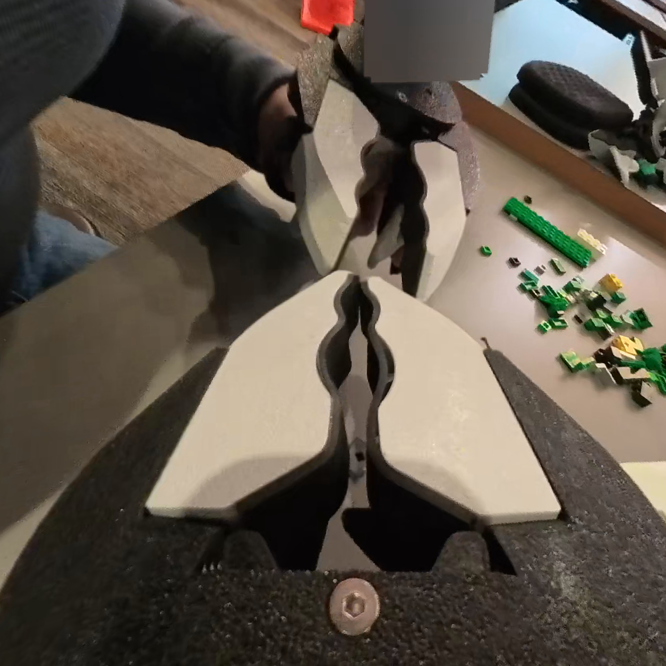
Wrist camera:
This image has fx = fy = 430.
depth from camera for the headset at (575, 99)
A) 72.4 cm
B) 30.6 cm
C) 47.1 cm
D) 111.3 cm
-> C
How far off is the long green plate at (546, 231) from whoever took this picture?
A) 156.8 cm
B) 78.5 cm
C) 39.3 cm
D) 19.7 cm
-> C
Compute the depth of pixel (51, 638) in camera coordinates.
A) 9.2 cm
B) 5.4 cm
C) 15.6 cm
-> B
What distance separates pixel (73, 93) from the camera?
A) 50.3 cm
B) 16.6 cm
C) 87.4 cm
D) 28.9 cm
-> D
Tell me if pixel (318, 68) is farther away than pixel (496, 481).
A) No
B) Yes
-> B
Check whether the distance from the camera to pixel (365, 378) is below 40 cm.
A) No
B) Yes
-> B
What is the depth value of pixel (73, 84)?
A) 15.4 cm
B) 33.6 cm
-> A
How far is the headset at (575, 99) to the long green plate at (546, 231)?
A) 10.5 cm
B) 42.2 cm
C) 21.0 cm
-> C
